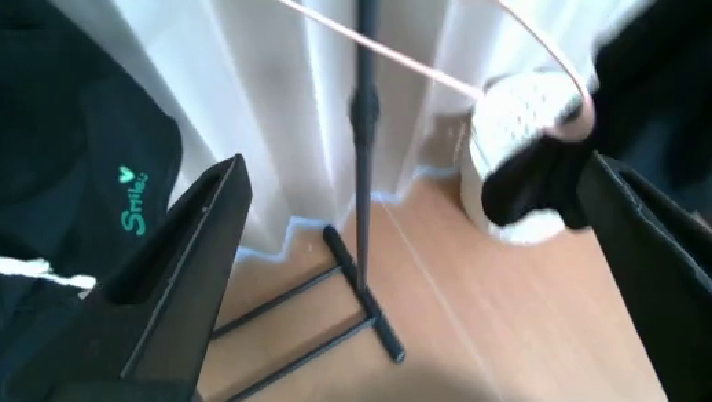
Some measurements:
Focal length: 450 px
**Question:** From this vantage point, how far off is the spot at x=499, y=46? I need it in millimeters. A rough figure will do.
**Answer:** 890 mm.

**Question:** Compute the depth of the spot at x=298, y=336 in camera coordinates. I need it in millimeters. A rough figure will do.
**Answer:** 1148 mm.

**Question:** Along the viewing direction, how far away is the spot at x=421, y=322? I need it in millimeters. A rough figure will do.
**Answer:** 1160 mm.

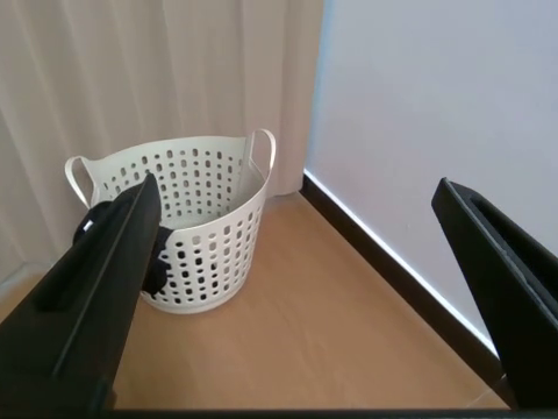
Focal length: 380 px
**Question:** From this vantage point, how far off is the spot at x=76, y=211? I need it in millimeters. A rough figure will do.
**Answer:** 977 mm.

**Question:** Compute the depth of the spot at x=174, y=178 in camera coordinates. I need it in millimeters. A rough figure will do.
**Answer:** 1067 mm.

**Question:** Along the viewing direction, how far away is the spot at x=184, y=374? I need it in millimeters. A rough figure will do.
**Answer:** 837 mm.

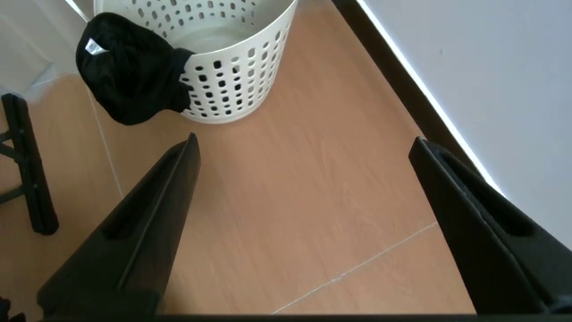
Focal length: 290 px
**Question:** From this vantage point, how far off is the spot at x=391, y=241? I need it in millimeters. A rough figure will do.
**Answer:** 721 mm.

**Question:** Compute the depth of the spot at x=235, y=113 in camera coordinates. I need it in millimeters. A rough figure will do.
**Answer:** 744 mm.

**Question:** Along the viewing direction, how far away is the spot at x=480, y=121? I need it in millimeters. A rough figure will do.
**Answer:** 658 mm.

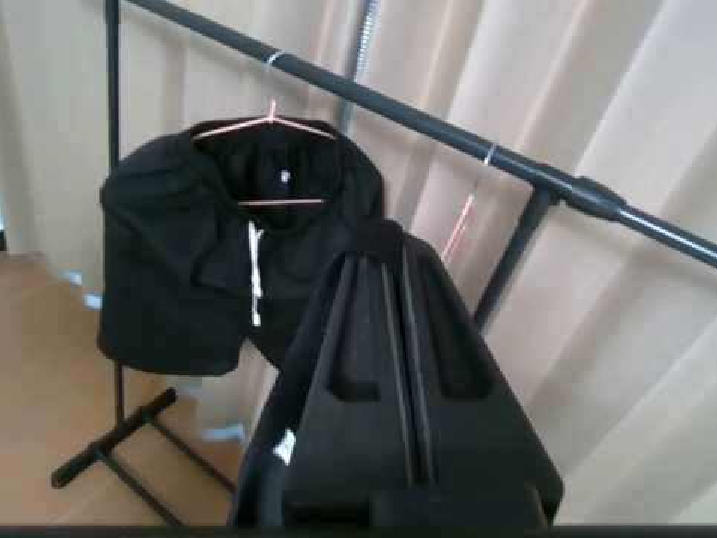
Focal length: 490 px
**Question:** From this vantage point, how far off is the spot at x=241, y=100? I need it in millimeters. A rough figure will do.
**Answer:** 932 mm.

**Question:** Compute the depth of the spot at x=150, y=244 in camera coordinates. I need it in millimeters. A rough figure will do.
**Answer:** 655 mm.

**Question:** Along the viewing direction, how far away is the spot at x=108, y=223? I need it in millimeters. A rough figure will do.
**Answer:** 643 mm.

